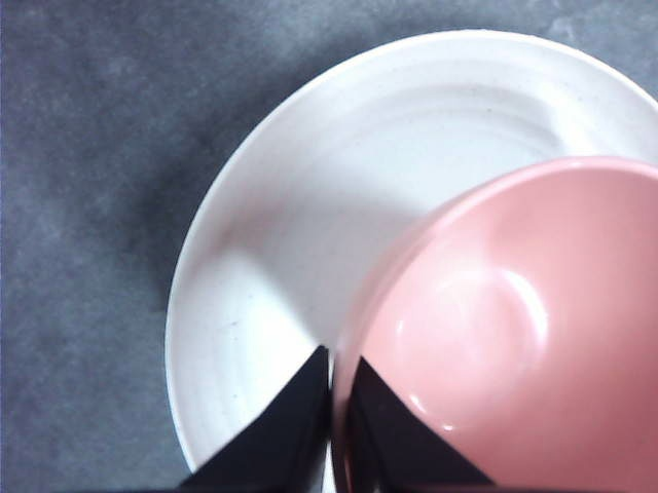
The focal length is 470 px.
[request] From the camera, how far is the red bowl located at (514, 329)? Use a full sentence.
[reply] In camera coordinates, the red bowl located at (514, 329) has a depth of 163mm.
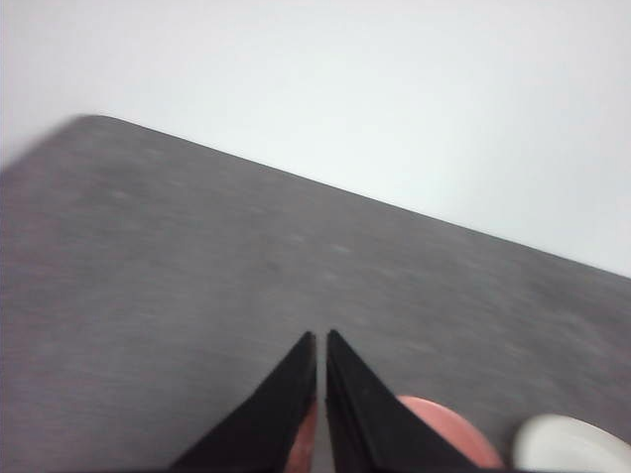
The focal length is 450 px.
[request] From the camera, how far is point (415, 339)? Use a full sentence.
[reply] In camera coordinates, point (415, 339) has a depth of 540mm.
